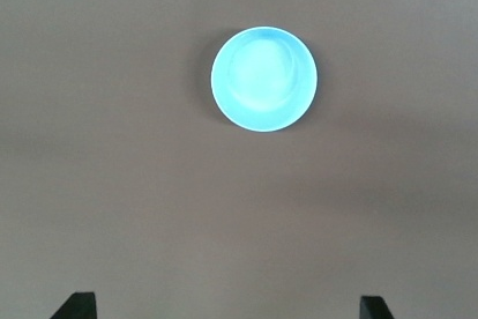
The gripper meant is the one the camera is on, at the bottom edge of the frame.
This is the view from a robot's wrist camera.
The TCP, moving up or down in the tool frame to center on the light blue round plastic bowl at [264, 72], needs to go 100 millimetres up.
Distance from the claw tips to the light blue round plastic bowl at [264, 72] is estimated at 408 millimetres.
